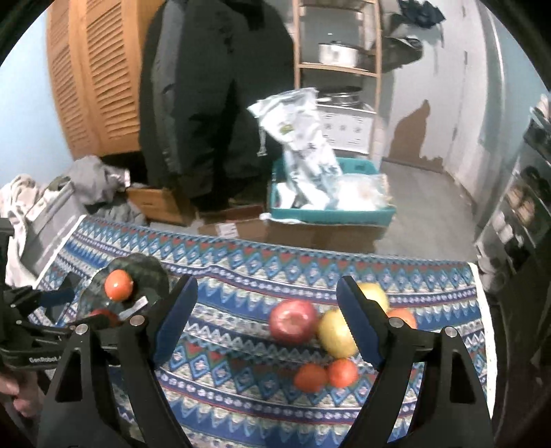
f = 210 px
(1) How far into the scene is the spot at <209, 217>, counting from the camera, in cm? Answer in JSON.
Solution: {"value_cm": 87.2}
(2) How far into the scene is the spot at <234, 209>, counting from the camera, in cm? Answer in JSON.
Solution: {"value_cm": 87.2}
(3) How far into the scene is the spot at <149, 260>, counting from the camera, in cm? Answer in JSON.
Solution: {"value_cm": 41.3}
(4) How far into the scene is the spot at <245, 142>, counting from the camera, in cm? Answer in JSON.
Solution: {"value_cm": 61.9}
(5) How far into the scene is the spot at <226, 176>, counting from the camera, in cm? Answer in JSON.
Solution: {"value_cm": 71.6}
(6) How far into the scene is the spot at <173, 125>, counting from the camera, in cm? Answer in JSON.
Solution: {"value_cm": 53.5}
